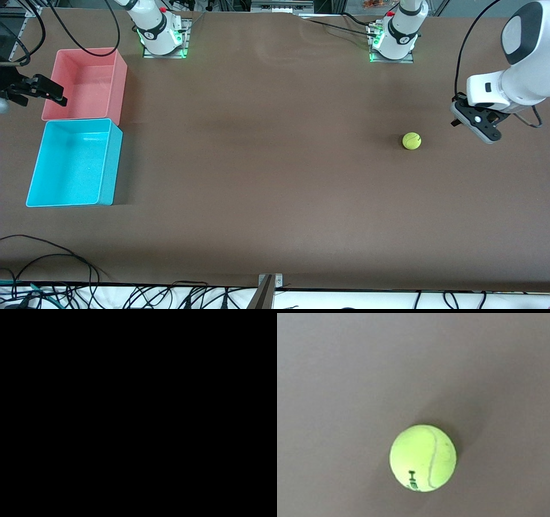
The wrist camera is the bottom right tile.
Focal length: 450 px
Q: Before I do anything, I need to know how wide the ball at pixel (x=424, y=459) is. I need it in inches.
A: I'd estimate 2.6 in.
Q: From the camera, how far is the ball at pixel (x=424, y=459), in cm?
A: Roughly 42.5 cm from the viewpoint.
